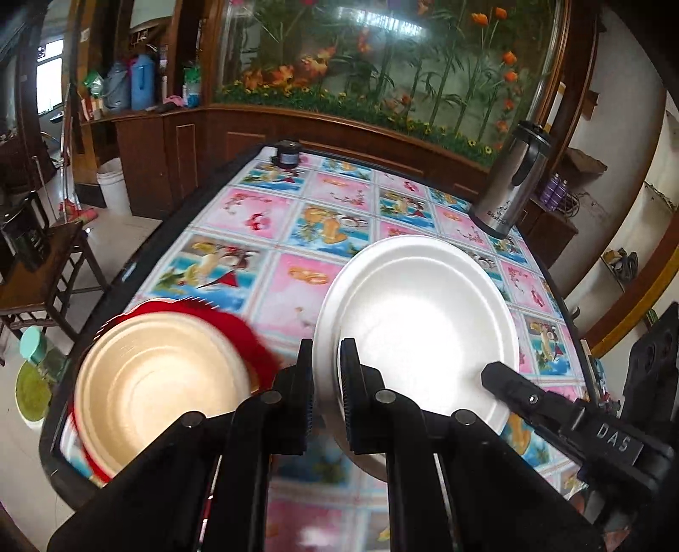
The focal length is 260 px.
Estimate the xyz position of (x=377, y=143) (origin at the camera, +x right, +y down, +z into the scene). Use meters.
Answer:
(0.255, -0.672, 1.170)

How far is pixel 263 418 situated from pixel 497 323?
0.142 m

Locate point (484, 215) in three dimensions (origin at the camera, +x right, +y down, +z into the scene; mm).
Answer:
(383, -153, 538)

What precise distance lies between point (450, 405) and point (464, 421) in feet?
0.305

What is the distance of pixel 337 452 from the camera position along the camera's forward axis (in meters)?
0.199

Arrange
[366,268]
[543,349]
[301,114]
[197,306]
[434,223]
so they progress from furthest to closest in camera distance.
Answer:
[301,114] → [434,223] → [543,349] → [197,306] → [366,268]

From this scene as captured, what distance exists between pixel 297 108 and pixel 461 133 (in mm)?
883

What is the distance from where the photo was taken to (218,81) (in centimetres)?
102.1

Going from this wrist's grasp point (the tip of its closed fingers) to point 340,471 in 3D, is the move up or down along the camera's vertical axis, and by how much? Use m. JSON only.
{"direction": "down", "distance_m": 0.136}

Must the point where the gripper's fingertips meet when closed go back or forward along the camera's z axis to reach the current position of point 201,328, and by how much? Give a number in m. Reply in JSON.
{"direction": "forward", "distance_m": 0.055}

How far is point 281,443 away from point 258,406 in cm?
1.4

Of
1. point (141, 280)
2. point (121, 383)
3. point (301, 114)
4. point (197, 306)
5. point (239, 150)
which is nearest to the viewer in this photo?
point (121, 383)

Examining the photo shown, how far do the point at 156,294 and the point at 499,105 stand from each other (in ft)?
5.382

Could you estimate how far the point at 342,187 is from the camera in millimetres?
540

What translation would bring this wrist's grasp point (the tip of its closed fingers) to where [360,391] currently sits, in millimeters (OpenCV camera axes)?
(12, 3, -50)

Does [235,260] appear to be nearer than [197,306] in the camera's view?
No

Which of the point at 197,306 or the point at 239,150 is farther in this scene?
the point at 239,150

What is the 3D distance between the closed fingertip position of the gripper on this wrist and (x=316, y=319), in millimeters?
170

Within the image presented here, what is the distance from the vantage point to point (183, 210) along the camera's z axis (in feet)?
1.281

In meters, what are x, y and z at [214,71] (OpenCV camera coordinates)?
(-0.585, -1.083, 0.953)

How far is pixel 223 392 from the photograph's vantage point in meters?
0.166

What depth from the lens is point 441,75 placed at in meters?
0.927

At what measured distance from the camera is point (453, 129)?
3.678 ft

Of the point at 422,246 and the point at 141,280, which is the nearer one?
the point at 422,246

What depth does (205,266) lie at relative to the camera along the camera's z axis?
12.57 inches

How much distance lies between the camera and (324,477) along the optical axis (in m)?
0.180

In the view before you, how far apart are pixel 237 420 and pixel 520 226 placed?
172.1cm
